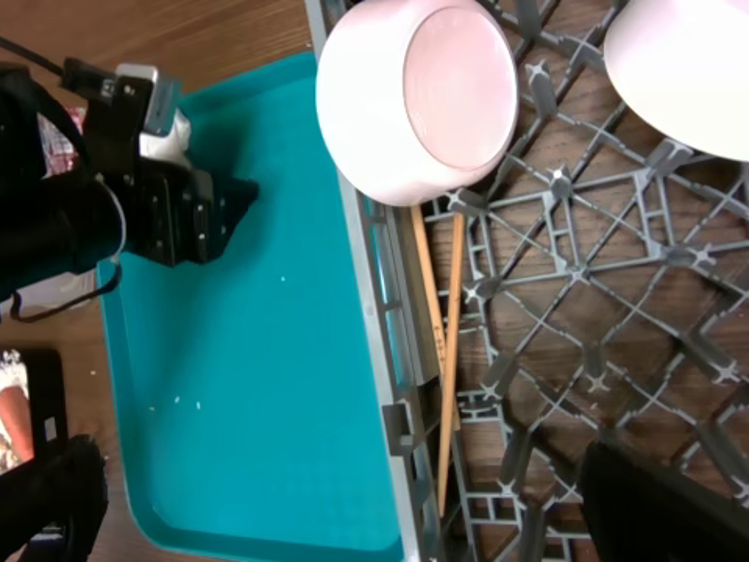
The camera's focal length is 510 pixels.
- Is the white bowl at pixel <415, 72> at a distance of less than 100 mm from the tips of the gripper fingers?
(A) No
(B) Yes
- (A) No
- Depth reading at the teal tray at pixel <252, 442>?
(A) 445 mm
(B) 820 mm
- (A) 445 mm
- Left/right offset of the teal tray with respect to the end effector?
(A) 82 mm to the right
(B) 82 mm to the left
- (B) 82 mm to the left
